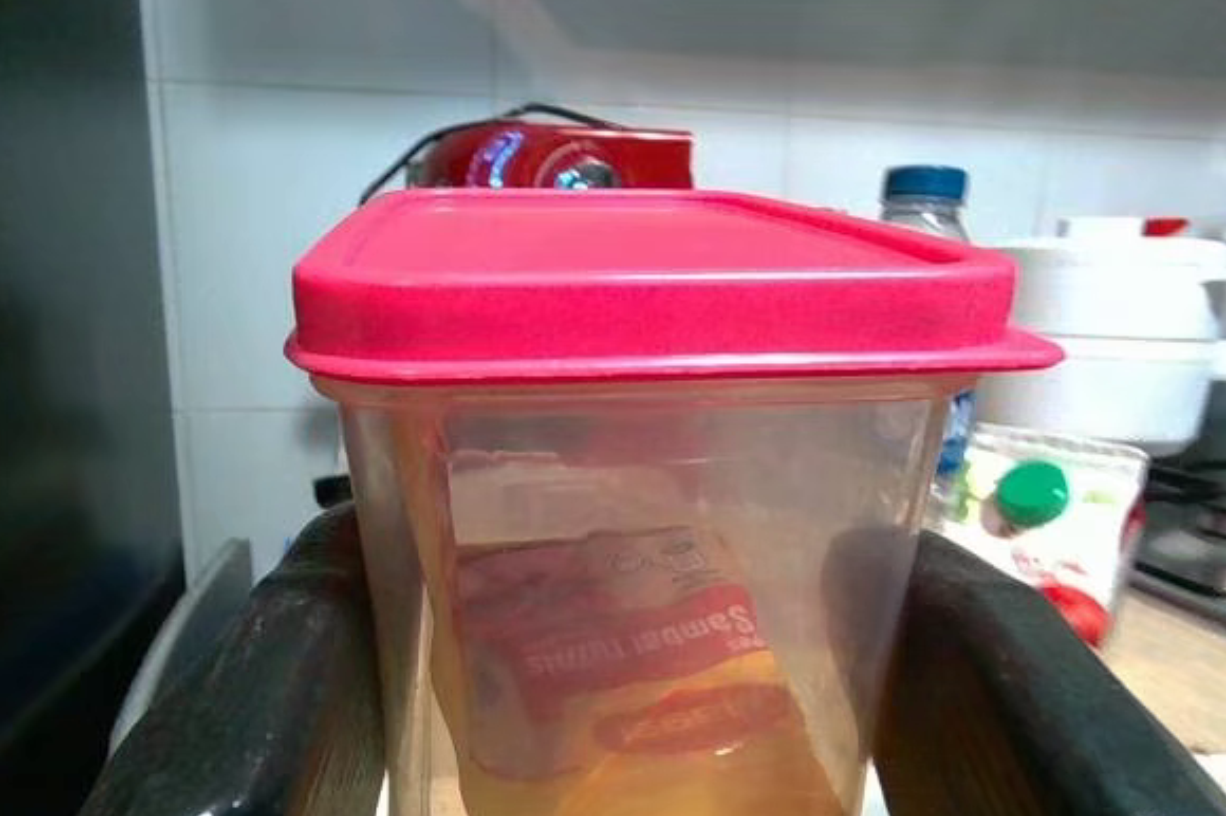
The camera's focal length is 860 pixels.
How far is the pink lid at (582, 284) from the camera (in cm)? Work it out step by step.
Actual size ≈ 5.5 cm
Edges: (295, 290), (1012, 276)
Size in pixels = √((1012 − 295)² + (290 − 276)²) = 717 px
Depth = focal length × actual size ÷ size in pixels = 860 × 5.5 ÷ 717 = 6.6 cm
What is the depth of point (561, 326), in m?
0.063
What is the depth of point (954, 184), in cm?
34.8
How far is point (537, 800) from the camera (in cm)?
9.1
